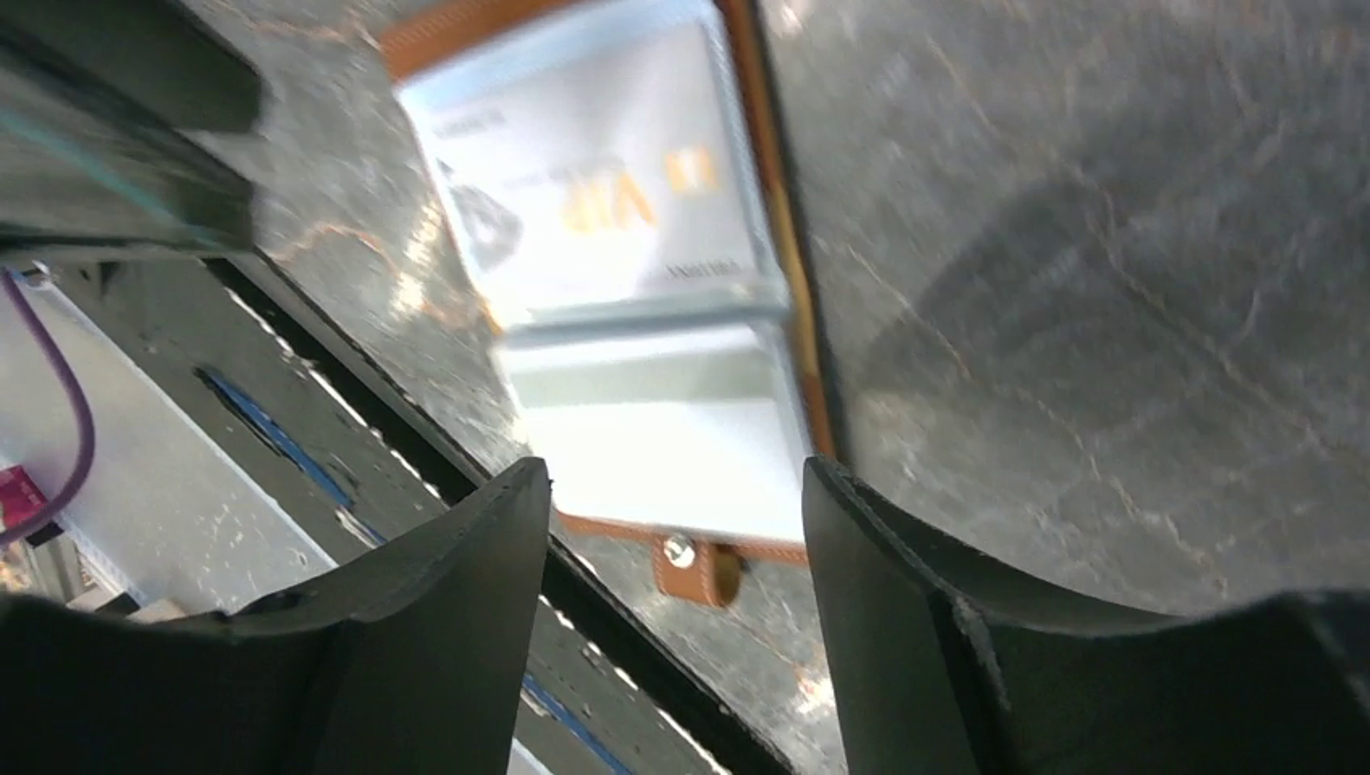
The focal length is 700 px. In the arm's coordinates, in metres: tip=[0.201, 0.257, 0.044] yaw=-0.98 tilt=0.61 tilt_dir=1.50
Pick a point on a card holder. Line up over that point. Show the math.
Card holder: pixel (587, 105)
Spot straight below the gripper: (731, 410)
Error right in the image ≈ -0.038 m
Error up in the image ≈ 0.067 m
Image right, in the arm's axes = (cos(yaw), sin(yaw)) = (cos(-0.98), sin(-0.98)) = (0.557, -0.830)
Image up, in the arm's axes = (-sin(yaw), cos(yaw)) = (0.830, 0.557)
Move = error right * image right + error up * image up = -0.038 * (0.557, -0.830) + 0.067 * (0.830, 0.557) = (0.034, 0.069) m
Goal = tip + move = (0.201, 0.257) + (0.034, 0.069) = (0.235, 0.326) m
Length of the move = sqrt(0.034^2 + 0.069^2) = 0.077 m
Lined up before moving (within 0.02 m)? 0.077 >= 0.02, so no
